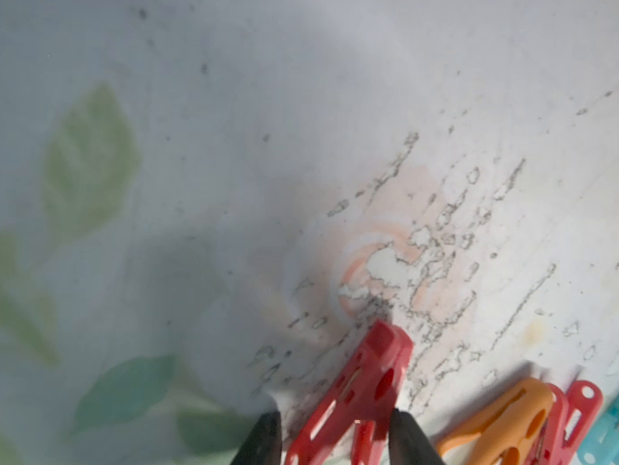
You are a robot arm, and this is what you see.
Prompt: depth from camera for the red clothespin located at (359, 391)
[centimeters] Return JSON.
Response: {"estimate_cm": 9}

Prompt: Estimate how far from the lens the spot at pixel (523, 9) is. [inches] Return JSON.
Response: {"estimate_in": 3}

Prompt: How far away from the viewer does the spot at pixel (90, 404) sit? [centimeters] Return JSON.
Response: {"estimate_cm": 8}

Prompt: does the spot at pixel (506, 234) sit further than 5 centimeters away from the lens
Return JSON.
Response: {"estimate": true}

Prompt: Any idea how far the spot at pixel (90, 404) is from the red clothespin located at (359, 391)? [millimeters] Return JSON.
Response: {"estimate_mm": 70}

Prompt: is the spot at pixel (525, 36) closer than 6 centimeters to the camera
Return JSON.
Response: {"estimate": false}

